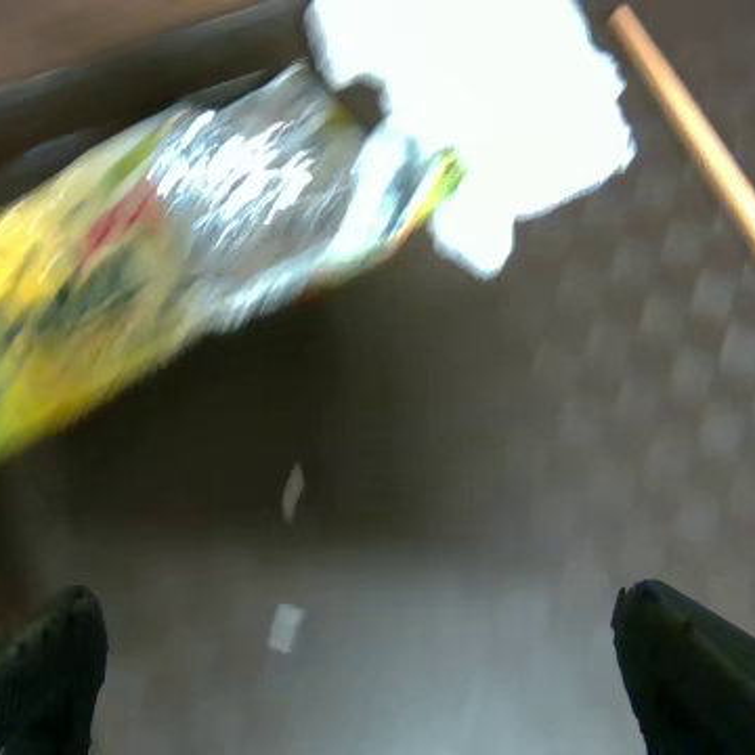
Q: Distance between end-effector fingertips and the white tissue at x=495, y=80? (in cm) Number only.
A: 15.6
